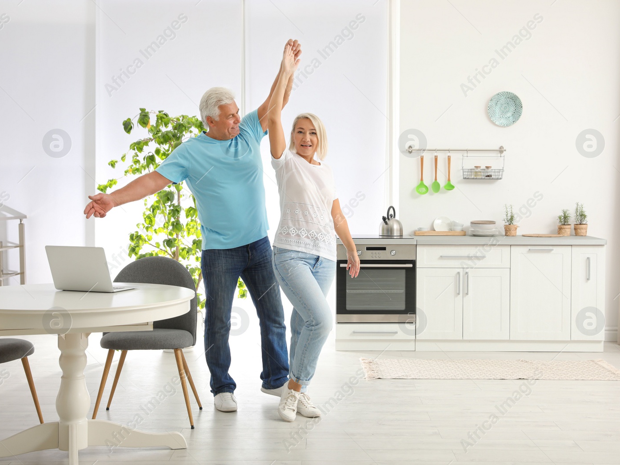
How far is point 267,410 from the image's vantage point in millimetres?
2618

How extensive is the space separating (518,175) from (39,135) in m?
3.97

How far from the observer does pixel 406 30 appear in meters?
4.22

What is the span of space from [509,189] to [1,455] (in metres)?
3.65

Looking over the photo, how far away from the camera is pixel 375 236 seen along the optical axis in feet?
13.3

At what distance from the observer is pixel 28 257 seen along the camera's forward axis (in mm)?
4760

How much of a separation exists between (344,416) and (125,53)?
142 inches

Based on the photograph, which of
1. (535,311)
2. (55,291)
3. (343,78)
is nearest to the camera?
(55,291)

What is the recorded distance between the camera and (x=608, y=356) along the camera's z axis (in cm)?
366

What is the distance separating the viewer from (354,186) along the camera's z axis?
177 inches

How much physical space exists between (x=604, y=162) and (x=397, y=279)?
6.21ft

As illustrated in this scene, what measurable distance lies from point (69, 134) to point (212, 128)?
2.61 meters

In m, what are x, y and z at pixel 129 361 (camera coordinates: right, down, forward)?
(-1.18, 0.84, 3.57)

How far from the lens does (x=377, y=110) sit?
4479 millimetres

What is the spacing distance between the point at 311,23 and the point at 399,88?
3.11ft

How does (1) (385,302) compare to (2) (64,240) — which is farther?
(2) (64,240)

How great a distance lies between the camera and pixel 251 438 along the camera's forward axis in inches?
89.6

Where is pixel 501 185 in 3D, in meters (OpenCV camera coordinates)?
(1.50, -0.37, 4.22)

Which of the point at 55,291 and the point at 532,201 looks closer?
the point at 55,291

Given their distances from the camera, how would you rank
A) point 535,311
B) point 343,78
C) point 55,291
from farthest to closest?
1. point 343,78
2. point 535,311
3. point 55,291

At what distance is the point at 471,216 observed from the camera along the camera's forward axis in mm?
4234

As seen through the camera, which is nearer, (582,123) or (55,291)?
(55,291)

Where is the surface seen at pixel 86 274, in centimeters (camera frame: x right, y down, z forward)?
(-81, 15, 199)
